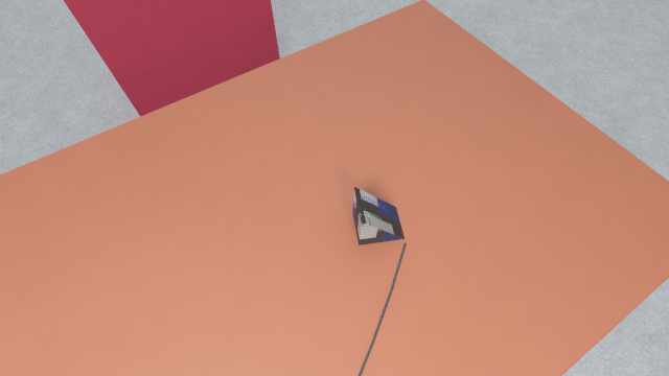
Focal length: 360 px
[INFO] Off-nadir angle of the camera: 32°
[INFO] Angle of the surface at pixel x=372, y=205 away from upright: 42°
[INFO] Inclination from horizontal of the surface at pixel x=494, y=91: 0°
